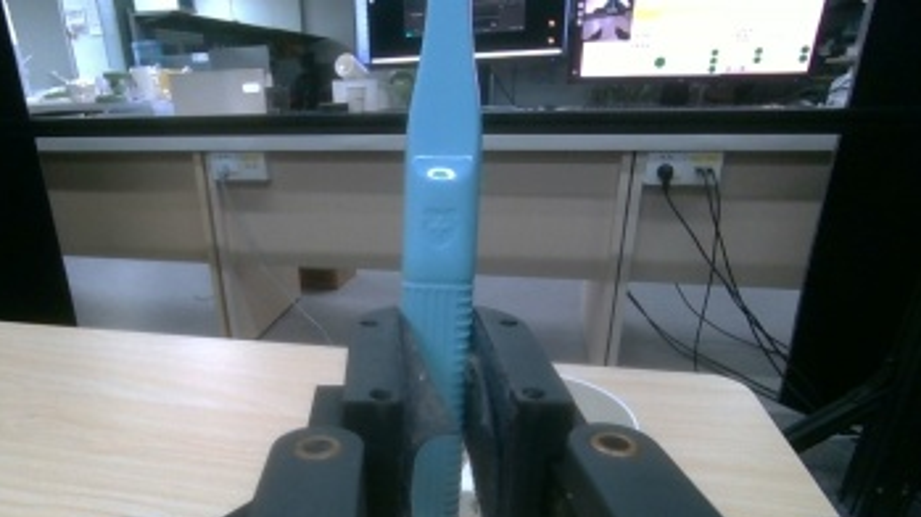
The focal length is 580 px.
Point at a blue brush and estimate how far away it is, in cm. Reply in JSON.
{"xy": [442, 133], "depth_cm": 8.8}
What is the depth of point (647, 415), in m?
0.403
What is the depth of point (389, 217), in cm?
152.9
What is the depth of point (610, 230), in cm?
141.2
